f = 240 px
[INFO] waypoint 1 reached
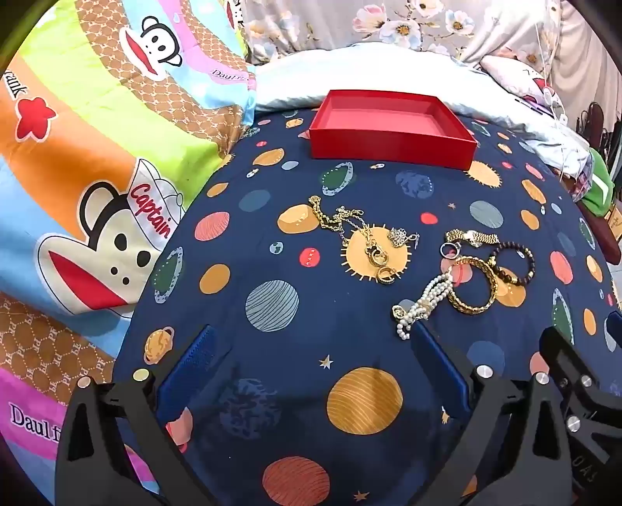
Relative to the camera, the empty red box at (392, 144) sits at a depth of 286 mm.
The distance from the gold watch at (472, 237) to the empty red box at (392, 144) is 161 mm.
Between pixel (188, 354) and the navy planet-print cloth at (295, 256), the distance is 158 mm.
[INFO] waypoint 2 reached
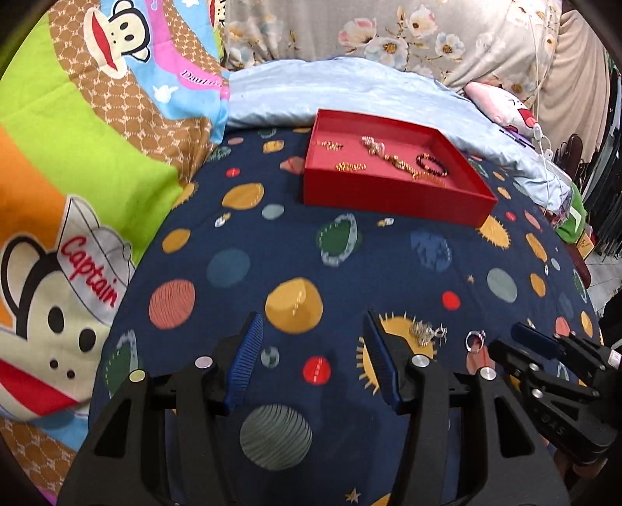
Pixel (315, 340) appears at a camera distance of 169 mm.
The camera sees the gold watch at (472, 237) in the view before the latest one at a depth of 214 mm.
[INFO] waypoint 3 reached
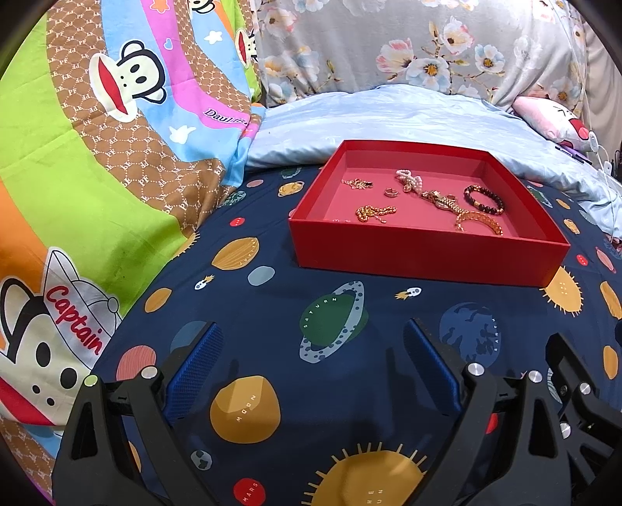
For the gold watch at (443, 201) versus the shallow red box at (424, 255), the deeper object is the gold watch.
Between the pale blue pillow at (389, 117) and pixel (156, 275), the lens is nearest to pixel (156, 275).
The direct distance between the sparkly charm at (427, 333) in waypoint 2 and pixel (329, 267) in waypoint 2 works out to 104 mm.
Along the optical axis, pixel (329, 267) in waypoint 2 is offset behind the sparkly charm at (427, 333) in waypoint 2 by 39 mm.
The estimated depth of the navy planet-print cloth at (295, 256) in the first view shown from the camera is 230 mm.
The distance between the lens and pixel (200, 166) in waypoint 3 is 342 mm.
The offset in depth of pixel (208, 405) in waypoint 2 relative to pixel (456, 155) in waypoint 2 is -262 mm.
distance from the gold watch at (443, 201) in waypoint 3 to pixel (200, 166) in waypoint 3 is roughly 360 mm
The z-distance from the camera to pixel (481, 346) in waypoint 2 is 163 mm.
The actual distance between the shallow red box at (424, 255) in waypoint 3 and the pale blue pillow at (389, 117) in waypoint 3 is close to 523 mm.
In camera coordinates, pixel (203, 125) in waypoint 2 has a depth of 325 mm.
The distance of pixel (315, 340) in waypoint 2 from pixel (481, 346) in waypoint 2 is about 152 mm.
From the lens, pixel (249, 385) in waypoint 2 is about 143 mm away.
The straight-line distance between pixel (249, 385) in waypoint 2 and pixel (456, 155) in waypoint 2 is 417 mm.
